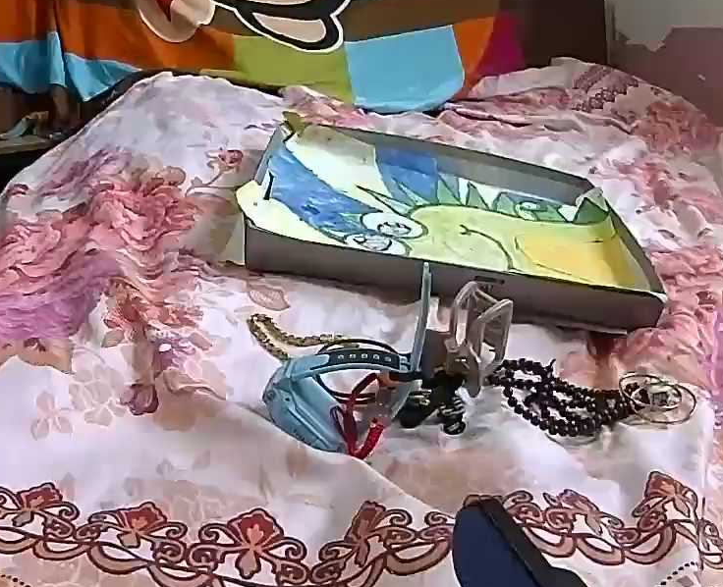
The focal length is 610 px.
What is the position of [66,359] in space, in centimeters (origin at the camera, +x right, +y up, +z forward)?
(-15.5, -3.5, 29.2)

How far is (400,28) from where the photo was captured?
1478 millimetres

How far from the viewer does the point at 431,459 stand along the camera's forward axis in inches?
10.77

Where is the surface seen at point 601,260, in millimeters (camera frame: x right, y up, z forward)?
(229, 33, 539)

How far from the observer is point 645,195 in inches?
32.97

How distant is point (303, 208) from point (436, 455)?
0.292 metres

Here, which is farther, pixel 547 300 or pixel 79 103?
pixel 79 103

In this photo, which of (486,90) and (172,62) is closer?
(172,62)

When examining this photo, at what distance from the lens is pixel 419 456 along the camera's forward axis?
28.2cm

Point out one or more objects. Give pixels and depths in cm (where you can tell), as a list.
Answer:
- blue watch (303, 400): 28.8 cm
- gold chain (276, 332)
- dark bead necklace (564, 396)
- shallow grey box (446, 292)

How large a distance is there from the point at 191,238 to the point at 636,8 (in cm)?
195.9

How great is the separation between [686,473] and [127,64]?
138.5 cm

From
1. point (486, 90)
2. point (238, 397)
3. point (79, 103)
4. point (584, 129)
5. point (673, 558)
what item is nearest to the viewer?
point (673, 558)

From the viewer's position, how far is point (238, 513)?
0.233 meters

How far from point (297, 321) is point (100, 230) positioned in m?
0.197

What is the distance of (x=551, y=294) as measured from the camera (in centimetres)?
43.6

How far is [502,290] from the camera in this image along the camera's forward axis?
0.436 m

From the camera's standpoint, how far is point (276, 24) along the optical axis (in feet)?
4.660
